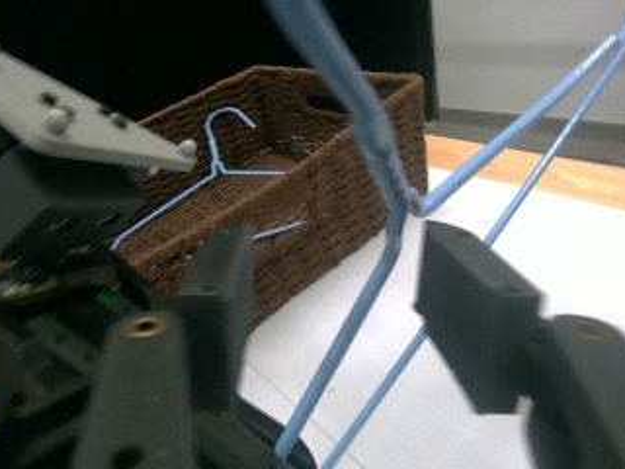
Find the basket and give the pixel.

[344, 196]

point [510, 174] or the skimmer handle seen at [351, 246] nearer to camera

not visible

